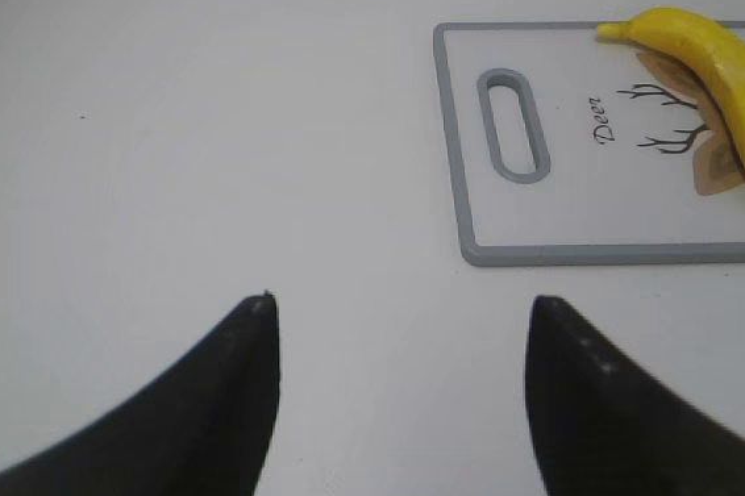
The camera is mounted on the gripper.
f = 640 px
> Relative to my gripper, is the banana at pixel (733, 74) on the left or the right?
The banana at pixel (733, 74)? right.
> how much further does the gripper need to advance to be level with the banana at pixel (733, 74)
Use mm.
355 mm.
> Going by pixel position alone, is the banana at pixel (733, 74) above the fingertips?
Yes.
